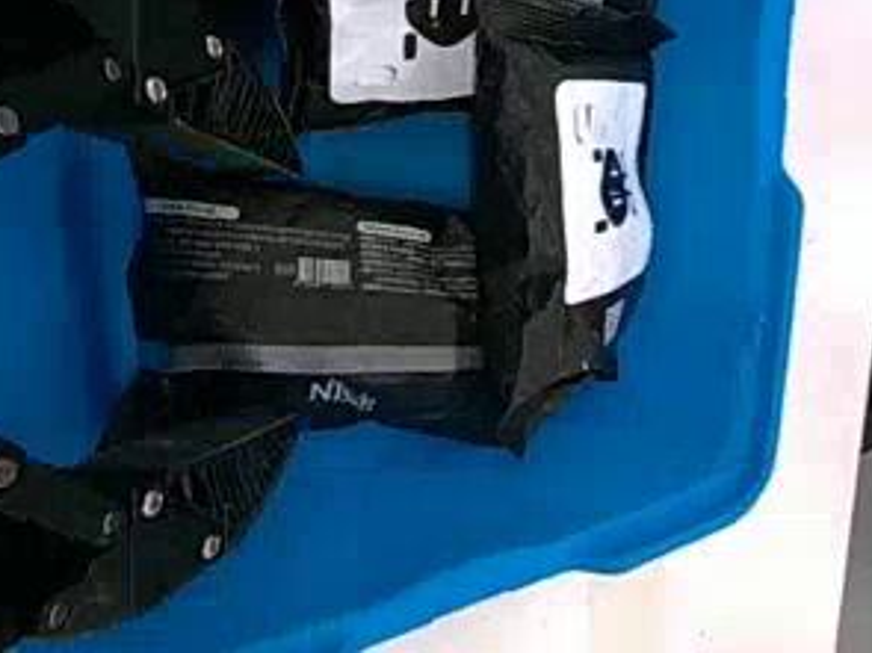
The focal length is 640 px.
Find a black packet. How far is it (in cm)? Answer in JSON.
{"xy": [566, 81], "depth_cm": 18.1}
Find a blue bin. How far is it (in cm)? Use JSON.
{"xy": [412, 524], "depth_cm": 19.9}
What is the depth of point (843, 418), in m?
0.378
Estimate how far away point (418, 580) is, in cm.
18.1
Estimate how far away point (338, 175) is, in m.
0.210
